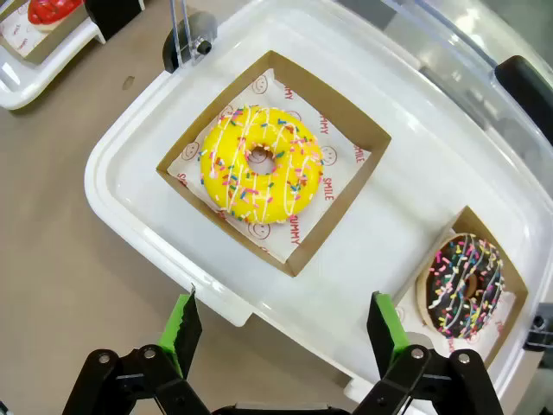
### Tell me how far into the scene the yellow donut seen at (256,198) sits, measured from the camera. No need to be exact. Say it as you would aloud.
twenty-two centimetres

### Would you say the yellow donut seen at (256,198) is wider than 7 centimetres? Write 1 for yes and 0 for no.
1

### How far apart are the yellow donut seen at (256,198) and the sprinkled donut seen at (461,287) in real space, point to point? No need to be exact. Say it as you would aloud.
eighteen centimetres

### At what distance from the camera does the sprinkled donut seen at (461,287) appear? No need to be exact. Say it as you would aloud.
twenty-two centimetres

